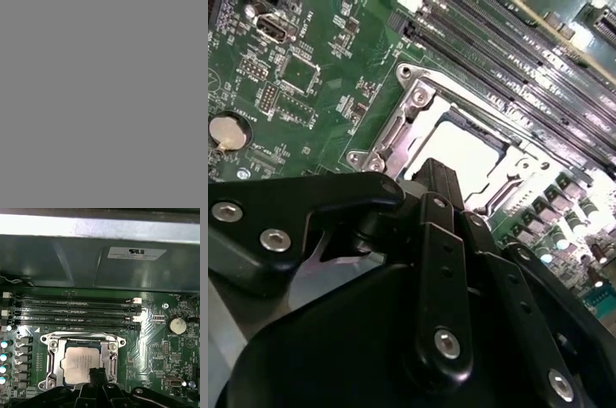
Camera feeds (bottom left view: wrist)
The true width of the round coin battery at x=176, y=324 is 0.024 m.
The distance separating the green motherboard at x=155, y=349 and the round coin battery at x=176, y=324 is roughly 0.040 m.
